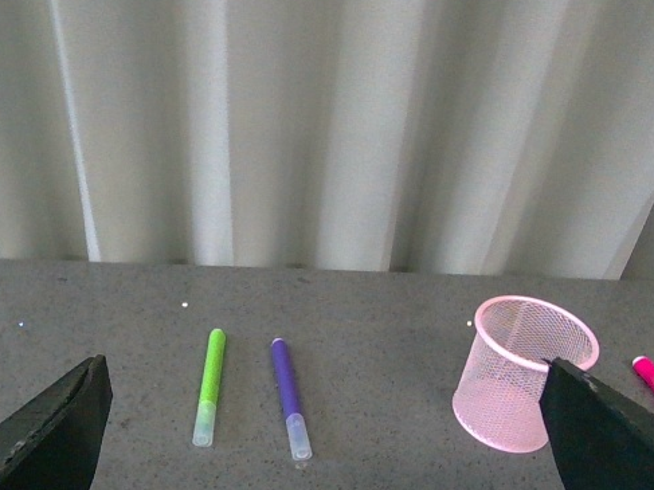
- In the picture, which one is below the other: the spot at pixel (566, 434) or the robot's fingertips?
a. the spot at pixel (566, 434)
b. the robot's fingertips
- a. the spot at pixel (566, 434)
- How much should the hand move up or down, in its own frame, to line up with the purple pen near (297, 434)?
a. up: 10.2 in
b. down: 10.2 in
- b. down: 10.2 in
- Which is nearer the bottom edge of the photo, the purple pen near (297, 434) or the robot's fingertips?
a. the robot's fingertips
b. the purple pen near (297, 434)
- b. the purple pen near (297, 434)
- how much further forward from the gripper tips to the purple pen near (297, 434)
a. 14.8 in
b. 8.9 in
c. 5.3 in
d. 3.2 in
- b. 8.9 in
